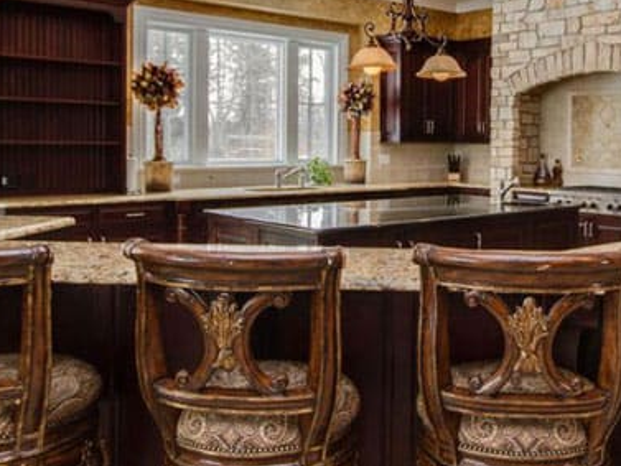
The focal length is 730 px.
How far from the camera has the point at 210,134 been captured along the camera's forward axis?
22.5 feet

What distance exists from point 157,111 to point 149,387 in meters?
4.67

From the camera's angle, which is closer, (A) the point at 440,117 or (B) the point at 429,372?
(B) the point at 429,372

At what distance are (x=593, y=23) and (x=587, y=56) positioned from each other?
30 centimetres

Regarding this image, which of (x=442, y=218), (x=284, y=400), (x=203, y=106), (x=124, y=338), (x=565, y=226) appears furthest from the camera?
(x=203, y=106)

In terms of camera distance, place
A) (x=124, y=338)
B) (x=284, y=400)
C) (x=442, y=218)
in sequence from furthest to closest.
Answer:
(x=442, y=218), (x=124, y=338), (x=284, y=400)

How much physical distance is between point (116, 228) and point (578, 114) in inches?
177

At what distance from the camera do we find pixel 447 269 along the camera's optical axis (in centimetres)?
154

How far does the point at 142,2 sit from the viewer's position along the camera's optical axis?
20.5 ft

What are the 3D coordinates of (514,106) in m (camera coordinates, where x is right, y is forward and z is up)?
(2.02, 6.93, 1.25)

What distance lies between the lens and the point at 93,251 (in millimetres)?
2370

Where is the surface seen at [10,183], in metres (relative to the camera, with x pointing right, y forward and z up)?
(-2.22, 5.61, 0.39)

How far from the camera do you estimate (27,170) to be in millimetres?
5697

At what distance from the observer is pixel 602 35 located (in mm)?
6084

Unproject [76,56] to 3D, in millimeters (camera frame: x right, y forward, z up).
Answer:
(-1836, 5766, 1407)

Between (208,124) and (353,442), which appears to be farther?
(208,124)

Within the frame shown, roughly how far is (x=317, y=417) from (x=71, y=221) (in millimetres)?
2241

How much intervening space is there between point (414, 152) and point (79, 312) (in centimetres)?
613

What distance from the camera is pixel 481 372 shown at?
185 cm

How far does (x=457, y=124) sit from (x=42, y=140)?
4.33 meters

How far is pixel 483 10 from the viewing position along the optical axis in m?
7.75

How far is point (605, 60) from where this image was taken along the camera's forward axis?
6.08 m
